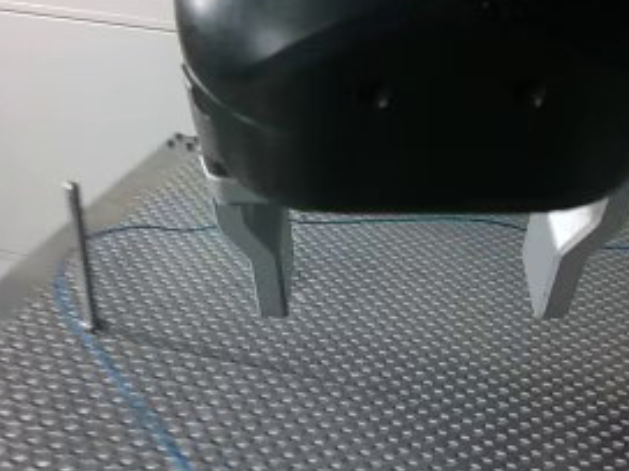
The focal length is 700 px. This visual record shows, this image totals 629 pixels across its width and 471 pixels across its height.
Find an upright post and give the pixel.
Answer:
(82, 245)

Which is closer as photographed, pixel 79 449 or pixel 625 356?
pixel 79 449

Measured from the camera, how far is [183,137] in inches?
44.00

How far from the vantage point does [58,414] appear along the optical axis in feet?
1.970

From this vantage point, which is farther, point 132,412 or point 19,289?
point 19,289

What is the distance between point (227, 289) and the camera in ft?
2.515

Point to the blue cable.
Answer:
[132, 395]

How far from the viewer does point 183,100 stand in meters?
1.626

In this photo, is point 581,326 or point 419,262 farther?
point 419,262

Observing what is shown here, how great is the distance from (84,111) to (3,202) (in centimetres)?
39.5

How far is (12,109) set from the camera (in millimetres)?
1755

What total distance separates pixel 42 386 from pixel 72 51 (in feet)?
3.888

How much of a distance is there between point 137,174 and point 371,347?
0.473 meters

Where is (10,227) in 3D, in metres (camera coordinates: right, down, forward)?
(-0.812, -0.020, 1.949)

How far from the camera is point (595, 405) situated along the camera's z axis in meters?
0.631

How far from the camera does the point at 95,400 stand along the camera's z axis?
0.616m

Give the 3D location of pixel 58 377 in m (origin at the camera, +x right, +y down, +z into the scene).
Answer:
(-0.227, 0.127, 0.640)

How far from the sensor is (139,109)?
166.5cm

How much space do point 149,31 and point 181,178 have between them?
2.291ft
